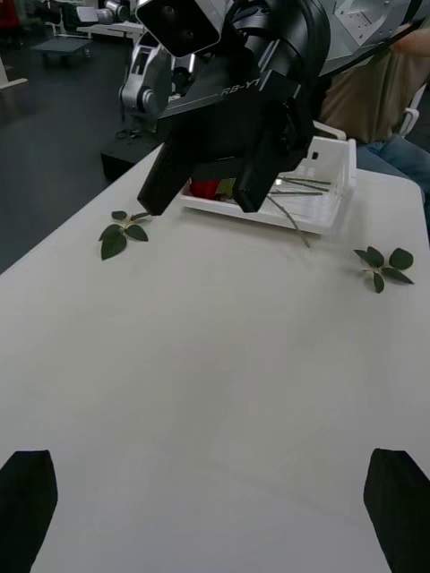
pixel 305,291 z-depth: 61.0 centimetres
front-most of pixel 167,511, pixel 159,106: Pixel 167,511
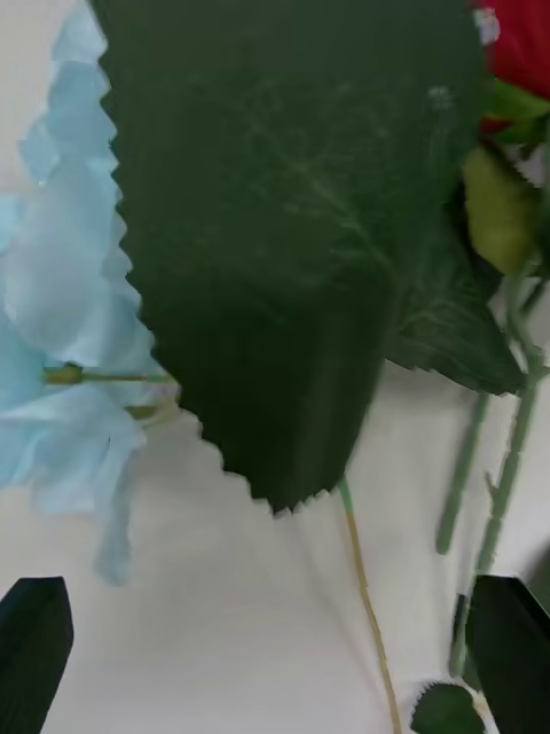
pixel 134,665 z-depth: 16.9 centimetres
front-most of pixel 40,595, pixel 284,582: Pixel 40,595
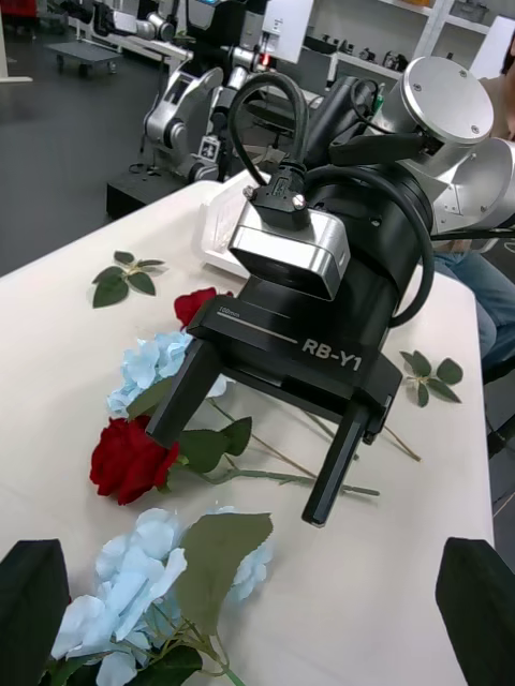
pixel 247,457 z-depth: 47.7 centimetres
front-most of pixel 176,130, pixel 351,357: Pixel 351,357
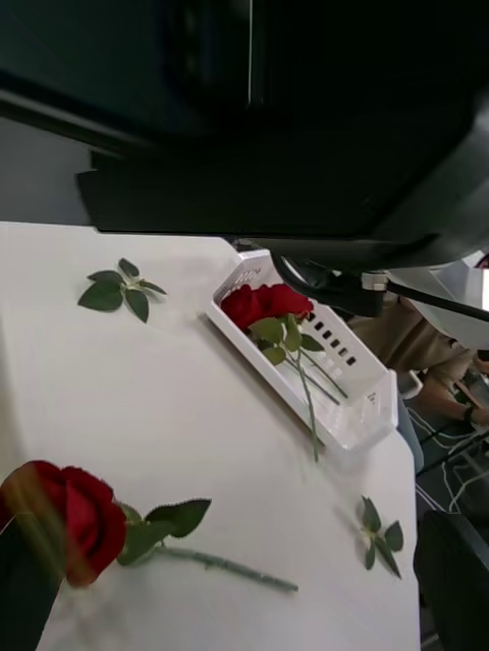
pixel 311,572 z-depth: 44.2 centimetres
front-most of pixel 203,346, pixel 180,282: Pixel 203,346
